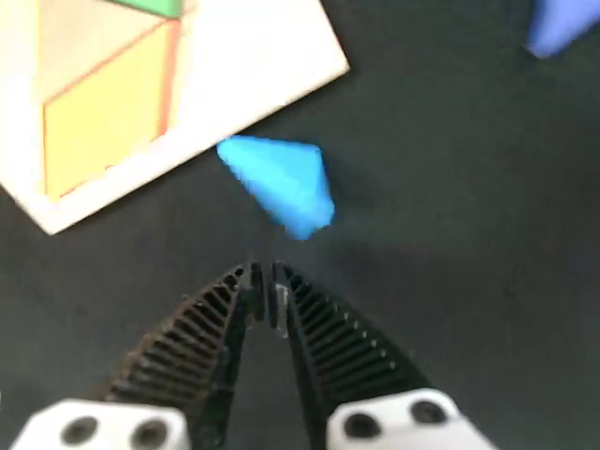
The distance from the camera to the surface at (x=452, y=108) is 13.8 centimeters.
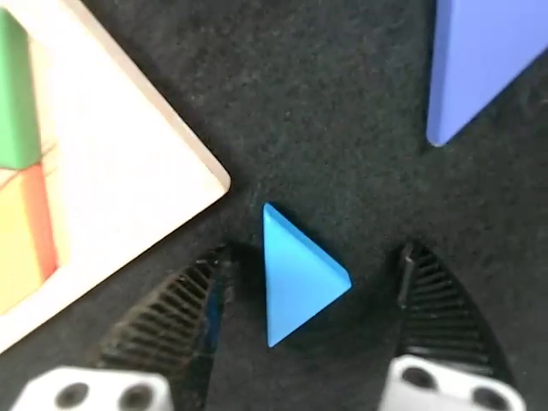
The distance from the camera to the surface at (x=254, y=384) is 14.6 centimeters.
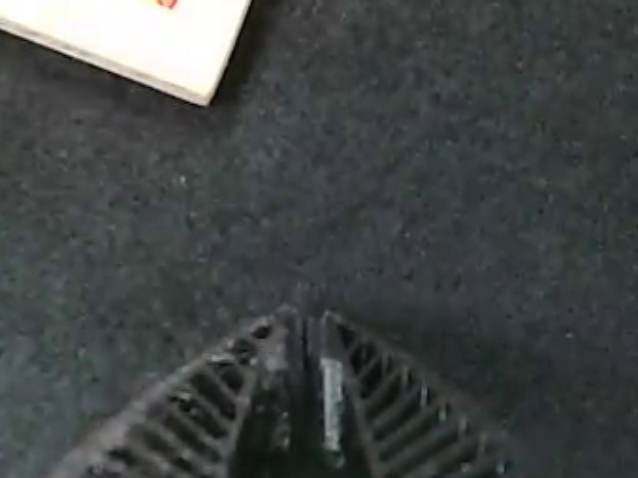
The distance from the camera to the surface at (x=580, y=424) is 13.6 centimeters.
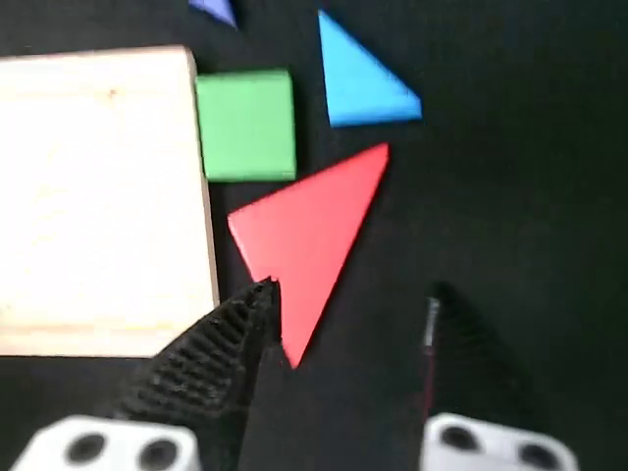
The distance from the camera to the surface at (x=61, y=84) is 17.4 centimeters.
